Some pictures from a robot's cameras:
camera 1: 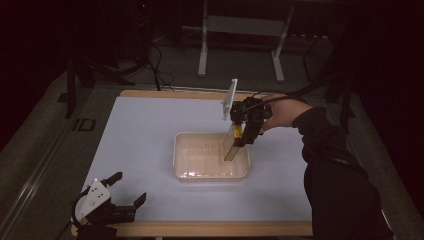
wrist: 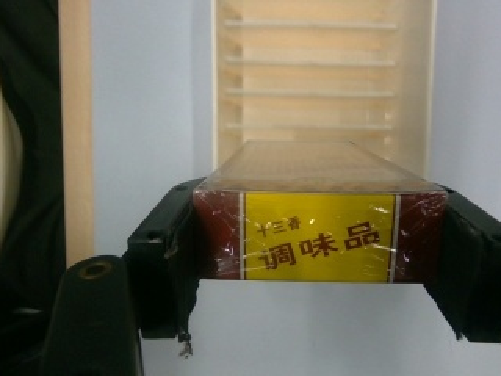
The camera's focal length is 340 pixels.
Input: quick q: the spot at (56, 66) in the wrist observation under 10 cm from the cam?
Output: Nope
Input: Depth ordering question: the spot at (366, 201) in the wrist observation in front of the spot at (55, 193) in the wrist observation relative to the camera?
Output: Yep
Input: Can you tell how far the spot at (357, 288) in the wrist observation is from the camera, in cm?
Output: 32.1
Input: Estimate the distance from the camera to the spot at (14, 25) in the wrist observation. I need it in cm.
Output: 32.8
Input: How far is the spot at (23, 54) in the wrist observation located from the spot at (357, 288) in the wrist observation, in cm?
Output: 38.7
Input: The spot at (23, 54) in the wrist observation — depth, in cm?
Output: 33.2
